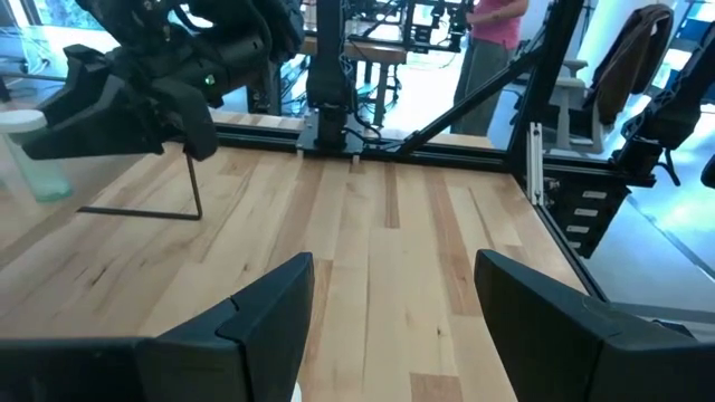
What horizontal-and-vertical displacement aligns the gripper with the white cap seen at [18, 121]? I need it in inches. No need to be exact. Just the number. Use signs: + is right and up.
[-9, 1]
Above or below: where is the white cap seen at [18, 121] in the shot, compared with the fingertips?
above
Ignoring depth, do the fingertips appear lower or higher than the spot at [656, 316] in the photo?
higher
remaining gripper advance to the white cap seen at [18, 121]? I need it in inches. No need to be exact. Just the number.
6
